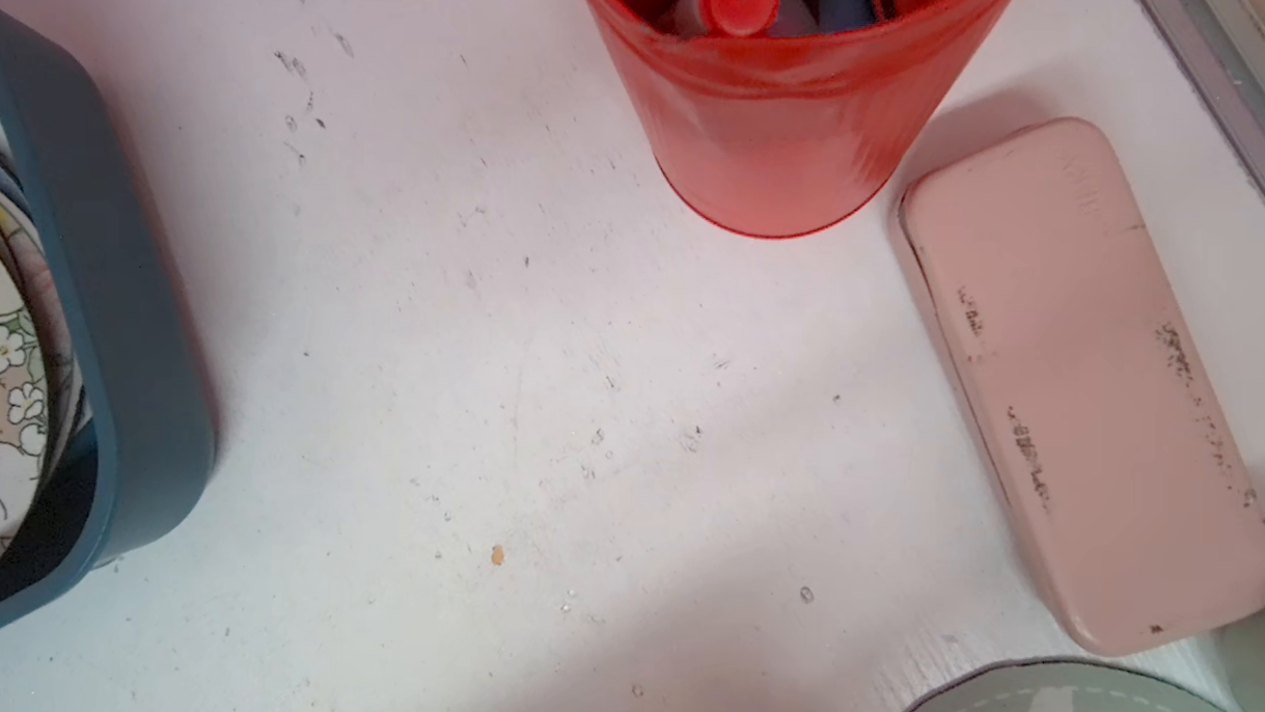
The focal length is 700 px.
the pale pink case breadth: 0.074 m
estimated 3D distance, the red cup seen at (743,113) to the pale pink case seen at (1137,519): 0.191 m
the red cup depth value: 0.154 m
